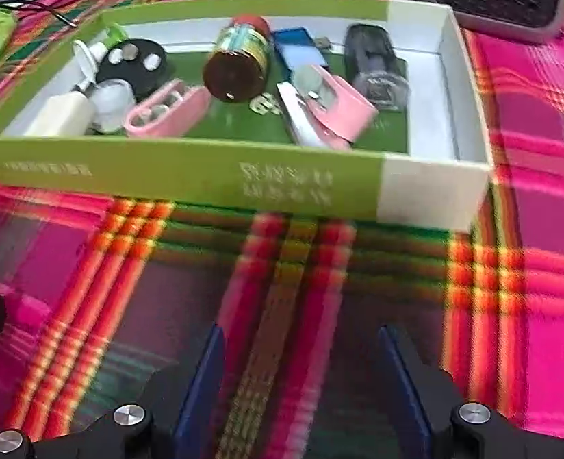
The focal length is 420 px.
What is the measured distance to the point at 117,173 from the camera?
0.166 m

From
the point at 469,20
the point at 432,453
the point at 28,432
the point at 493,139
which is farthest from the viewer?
the point at 469,20

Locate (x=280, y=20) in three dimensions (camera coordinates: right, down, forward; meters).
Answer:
(-0.002, -0.130, 0.241)

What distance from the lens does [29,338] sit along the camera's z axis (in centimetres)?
13.9

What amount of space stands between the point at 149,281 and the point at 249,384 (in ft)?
0.182

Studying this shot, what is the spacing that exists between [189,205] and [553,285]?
14.8 cm

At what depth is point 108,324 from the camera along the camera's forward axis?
14.2 centimetres

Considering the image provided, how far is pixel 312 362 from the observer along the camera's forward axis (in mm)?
128

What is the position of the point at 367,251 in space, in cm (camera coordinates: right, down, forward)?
(3.1, 0.8, 15.2)

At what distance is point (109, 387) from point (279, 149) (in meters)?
0.099

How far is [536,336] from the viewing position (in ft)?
0.400

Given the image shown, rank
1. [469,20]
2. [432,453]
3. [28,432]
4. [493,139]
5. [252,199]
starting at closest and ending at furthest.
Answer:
[432,453] < [28,432] < [252,199] < [493,139] < [469,20]

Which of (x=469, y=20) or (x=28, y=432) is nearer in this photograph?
(x=28, y=432)

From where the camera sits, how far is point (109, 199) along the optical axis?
0.181m

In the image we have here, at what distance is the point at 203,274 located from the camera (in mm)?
152

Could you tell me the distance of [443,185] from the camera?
5.33 inches

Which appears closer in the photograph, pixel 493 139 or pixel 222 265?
pixel 222 265

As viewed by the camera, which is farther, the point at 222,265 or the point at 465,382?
the point at 222,265

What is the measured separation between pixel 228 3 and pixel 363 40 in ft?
0.310

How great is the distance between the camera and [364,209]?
6.03 inches

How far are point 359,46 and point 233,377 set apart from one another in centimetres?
17.2

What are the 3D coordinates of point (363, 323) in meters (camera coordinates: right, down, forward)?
(0.026, 0.031, 0.134)

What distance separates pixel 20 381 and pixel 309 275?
11.6cm
